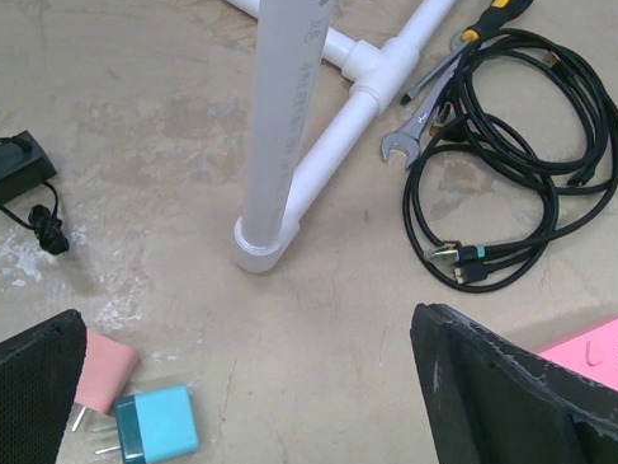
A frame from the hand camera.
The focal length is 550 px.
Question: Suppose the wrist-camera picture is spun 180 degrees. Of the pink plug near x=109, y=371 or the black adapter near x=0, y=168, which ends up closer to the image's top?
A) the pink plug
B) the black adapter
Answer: A

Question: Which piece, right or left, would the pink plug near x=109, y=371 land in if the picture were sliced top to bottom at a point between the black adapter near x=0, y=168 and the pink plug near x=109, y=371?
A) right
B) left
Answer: A

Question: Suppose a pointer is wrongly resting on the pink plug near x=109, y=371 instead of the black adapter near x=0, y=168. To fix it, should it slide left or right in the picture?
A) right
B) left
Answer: B

